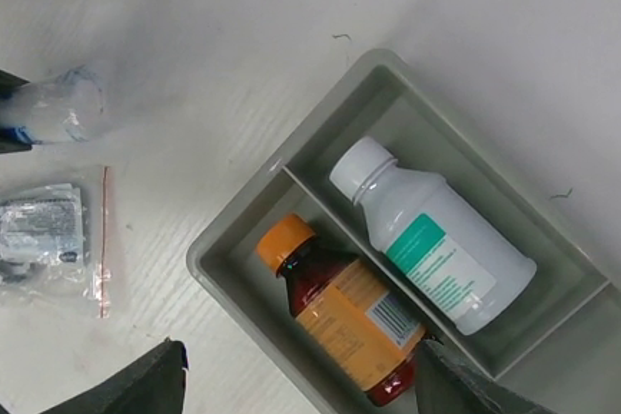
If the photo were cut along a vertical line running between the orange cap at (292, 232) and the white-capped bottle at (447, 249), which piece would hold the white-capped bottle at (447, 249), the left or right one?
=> right
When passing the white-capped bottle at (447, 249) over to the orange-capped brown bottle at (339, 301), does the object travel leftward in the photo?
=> yes
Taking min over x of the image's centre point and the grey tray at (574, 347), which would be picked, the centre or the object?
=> the centre
